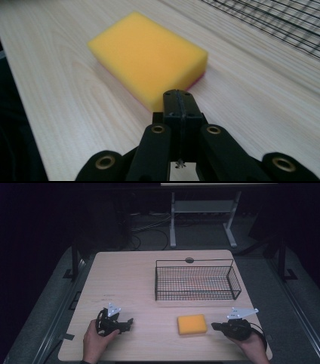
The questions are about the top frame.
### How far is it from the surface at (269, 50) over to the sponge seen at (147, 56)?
about 12.7cm

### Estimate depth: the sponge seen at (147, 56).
about 14.8cm

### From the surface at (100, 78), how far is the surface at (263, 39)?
about 18.5cm

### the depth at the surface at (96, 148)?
about 14.4cm

